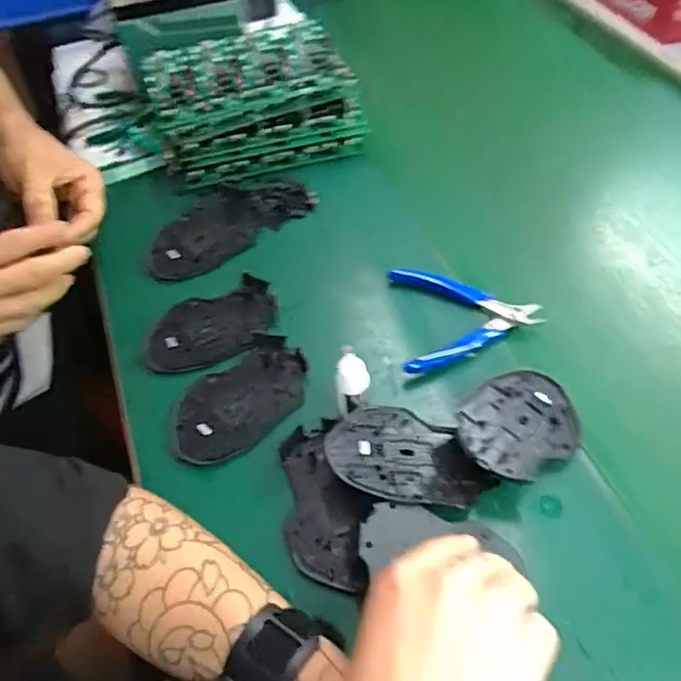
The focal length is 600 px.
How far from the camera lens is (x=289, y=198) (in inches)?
23.68

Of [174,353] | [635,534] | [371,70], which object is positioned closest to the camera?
[635,534]

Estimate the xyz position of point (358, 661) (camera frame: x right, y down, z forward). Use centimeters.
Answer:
(0.7, 13.0, 24.0)

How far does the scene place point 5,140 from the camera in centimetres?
50.5

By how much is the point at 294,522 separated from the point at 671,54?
2.547 ft

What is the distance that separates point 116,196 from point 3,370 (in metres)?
0.287

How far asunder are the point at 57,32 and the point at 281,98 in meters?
0.444

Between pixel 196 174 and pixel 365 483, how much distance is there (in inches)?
15.64

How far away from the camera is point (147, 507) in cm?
34.8

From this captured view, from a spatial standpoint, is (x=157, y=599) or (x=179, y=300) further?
(x=179, y=300)

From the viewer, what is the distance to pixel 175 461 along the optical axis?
0.431 metres

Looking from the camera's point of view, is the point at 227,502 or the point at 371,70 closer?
the point at 227,502

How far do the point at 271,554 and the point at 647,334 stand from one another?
1.138 feet

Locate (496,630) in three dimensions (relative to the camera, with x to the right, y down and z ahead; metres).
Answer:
(0.069, 0.128, 0.262)

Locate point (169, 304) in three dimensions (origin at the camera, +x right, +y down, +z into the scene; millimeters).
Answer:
(-151, -32, 527)

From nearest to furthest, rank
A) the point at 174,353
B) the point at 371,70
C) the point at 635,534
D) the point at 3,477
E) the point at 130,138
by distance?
1. the point at 3,477
2. the point at 635,534
3. the point at 174,353
4. the point at 130,138
5. the point at 371,70

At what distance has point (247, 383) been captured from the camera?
466mm

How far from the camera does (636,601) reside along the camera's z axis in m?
0.371

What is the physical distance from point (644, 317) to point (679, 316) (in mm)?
28

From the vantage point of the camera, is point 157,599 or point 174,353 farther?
point 174,353

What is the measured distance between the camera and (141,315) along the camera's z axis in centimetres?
51.8

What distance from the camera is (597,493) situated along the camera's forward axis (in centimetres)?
40.0

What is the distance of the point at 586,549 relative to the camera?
0.385 meters
